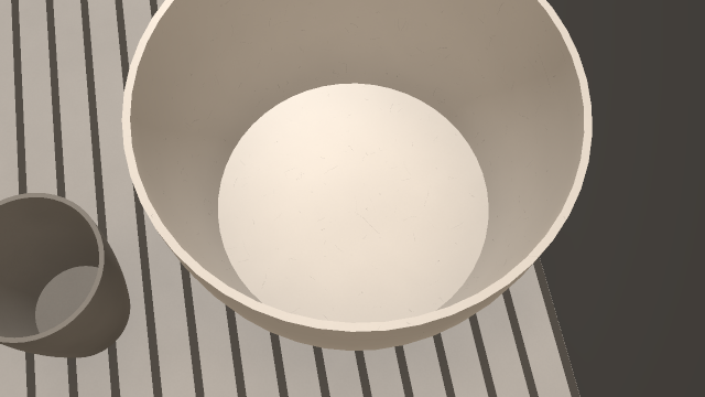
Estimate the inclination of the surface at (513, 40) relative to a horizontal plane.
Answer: ~85°
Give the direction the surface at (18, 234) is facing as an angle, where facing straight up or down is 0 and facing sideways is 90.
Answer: ~85°
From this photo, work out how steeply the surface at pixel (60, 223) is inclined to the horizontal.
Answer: ~85°
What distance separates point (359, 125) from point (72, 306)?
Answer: ~15.4 centimetres
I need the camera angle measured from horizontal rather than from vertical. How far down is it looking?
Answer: ~68°
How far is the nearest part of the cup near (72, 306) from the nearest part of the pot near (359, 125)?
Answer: ~2.2 centimetres
